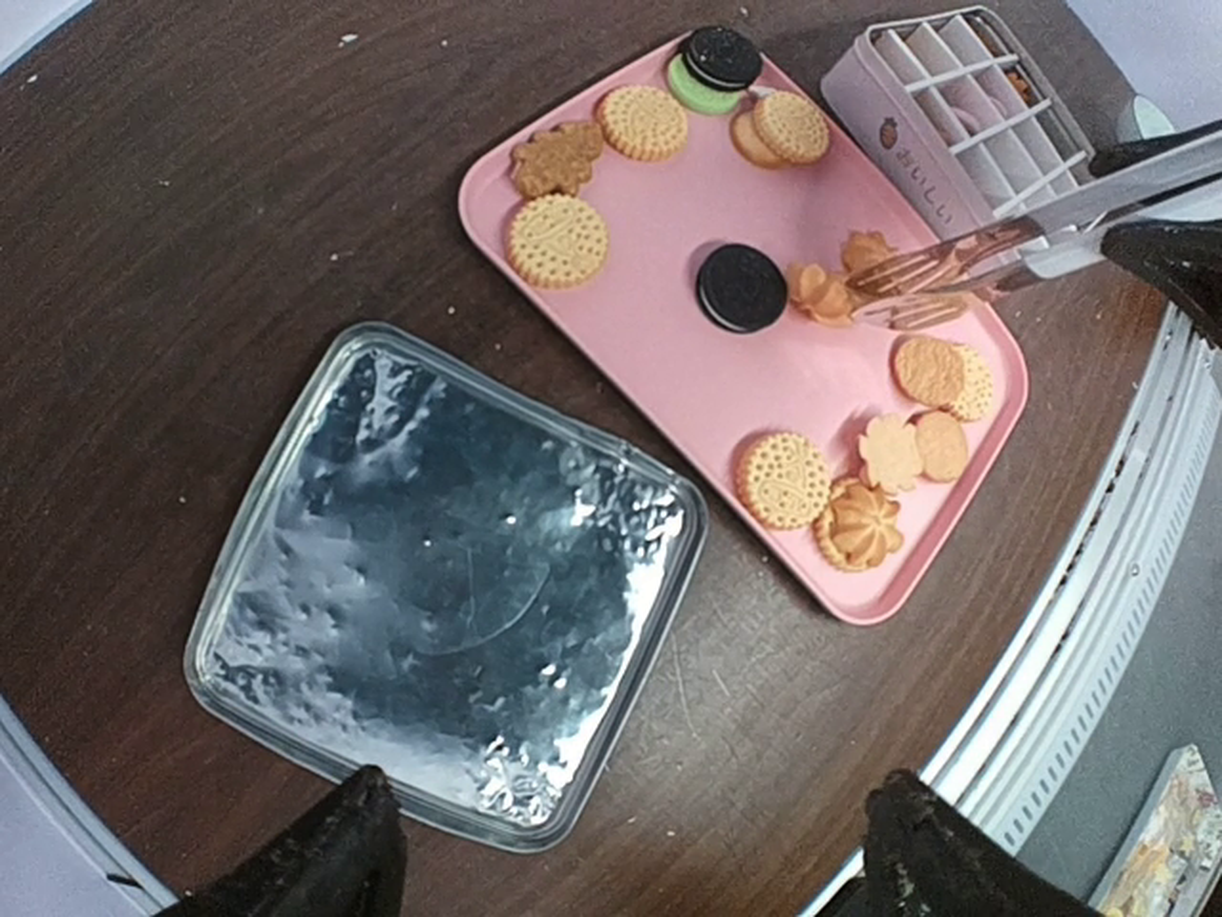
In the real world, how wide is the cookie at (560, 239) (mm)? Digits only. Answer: 47
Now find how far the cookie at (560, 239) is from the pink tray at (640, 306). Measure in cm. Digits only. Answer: 5.0
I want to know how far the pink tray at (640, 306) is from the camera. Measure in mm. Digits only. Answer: 299
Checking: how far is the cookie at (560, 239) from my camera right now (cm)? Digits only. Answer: 28.2
